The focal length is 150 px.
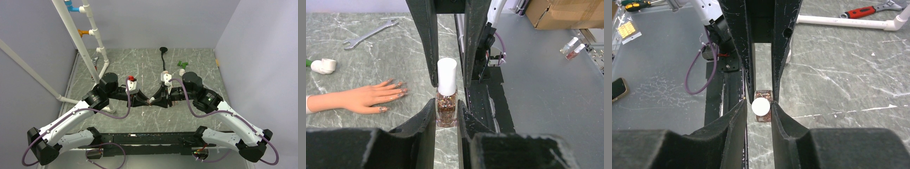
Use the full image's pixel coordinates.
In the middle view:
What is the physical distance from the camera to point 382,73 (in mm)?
493

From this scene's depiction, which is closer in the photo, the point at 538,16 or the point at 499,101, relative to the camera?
the point at 499,101

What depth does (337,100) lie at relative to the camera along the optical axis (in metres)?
0.398

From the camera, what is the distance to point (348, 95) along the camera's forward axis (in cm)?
40.8

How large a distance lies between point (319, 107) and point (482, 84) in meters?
0.456

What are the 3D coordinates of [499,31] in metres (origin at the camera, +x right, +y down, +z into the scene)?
(0.185, -0.221, 0.625)

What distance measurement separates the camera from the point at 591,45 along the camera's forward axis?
60.9 centimetres

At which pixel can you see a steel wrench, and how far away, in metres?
[369,33], 0.573 metres

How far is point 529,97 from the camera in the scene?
479mm

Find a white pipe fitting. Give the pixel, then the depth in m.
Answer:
(324, 65), 0.448 m

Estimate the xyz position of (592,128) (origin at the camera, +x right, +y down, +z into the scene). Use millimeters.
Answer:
(403, 127, 441)

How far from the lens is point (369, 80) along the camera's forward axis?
0.476 m

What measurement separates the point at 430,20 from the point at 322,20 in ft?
2.416

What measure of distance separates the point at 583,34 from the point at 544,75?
338 mm

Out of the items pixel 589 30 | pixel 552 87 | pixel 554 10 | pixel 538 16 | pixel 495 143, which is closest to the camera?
pixel 495 143

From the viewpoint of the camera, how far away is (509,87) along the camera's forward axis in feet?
1.614

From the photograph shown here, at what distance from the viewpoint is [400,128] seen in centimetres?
7.7

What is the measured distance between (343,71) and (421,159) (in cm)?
55.8

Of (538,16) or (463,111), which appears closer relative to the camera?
(463,111)
